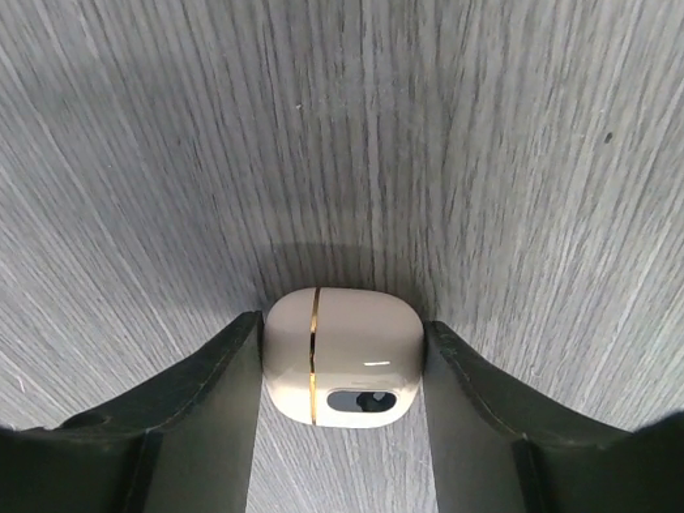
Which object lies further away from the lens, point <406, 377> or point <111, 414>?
Point <406, 377>.
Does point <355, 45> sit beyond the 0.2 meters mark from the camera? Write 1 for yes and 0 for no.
0
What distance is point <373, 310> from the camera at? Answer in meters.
Around 0.129 meters.
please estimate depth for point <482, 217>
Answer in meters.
Around 0.119 meters.
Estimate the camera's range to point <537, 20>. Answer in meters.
Around 0.087 meters.
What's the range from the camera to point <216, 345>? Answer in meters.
Around 0.116 meters.
